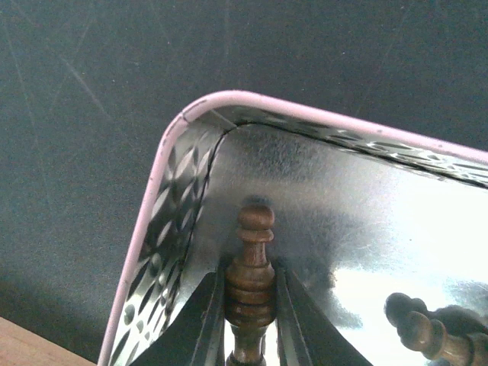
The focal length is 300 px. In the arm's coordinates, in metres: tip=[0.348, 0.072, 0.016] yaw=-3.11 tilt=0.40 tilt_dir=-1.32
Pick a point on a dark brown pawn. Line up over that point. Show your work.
Dark brown pawn: pixel (249, 276)
Spot straight below the gripper: (249, 287)
Offset right in the picture ≈ 0.001 m
Offset up in the picture ≈ 0.007 m
Picture right, in the arm's axes = (cos(yaw), sin(yaw)) = (cos(-3.11), sin(-3.11)) = (-1.000, -0.032)
Picture up, in the arm's axes = (-sin(yaw), cos(yaw)) = (0.032, -1.000)
Move = offset right · picture right + offset up · picture up = 0.001 · (-1.000, -0.032) + 0.007 · (0.032, -1.000) = (-0.001, -0.007) m
Target = tip + move = (0.348, 0.072) + (-0.001, -0.007) = (0.347, 0.065) m
Distance to move = √((-0.001)² + (-0.007)²) = 0.007 m
Lined up already (within 0.02 m)? 0.007 < 0.02, so yes
